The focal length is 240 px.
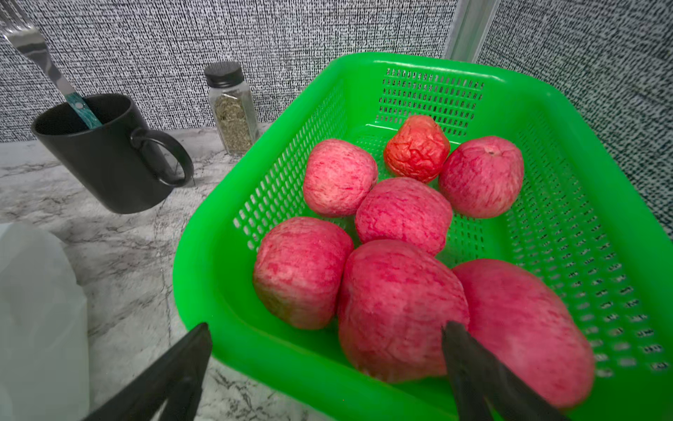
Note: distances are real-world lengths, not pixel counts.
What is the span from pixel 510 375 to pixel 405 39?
17.04 inches

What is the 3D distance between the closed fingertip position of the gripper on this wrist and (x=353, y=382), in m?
0.02

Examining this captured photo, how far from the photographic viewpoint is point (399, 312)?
0.11 m

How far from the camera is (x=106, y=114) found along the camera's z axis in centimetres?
26.3

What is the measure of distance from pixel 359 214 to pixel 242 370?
4.96 inches

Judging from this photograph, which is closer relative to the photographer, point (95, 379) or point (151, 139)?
point (95, 379)

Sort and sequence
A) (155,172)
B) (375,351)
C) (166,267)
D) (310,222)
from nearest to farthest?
(375,351) < (310,222) < (166,267) < (155,172)

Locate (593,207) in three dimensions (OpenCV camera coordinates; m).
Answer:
(0.191, 0.002, 0.169)

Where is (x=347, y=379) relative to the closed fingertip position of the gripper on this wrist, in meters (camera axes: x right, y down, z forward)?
(0.008, 0.017, 0.002)

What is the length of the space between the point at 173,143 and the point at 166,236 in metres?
0.09

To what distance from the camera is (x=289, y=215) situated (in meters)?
0.22

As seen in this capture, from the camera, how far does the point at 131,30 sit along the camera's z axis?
1.098ft

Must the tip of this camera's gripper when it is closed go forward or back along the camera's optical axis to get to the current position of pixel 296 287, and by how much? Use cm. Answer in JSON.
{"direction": "forward", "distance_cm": 4.3}

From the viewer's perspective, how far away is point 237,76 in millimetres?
275

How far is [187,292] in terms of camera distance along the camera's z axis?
0.381 feet

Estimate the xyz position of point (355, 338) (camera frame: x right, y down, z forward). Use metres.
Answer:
(0.014, 0.064, 0.121)

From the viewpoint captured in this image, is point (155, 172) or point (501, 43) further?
point (501, 43)

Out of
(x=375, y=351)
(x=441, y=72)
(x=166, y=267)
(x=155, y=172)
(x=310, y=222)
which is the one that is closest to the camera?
(x=375, y=351)

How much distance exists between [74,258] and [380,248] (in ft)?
1.02

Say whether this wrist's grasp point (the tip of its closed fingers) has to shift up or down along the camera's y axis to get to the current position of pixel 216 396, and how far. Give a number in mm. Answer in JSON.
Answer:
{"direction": "down", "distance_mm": 77}

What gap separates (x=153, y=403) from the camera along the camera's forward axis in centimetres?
6.5

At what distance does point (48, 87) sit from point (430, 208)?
561 millimetres

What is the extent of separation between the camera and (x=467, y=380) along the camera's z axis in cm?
8.3

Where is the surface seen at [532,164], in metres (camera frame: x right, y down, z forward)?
(0.212, -0.038, 0.242)

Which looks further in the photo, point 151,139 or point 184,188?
point 184,188

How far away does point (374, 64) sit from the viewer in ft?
1.08

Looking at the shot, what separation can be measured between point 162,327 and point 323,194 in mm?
171
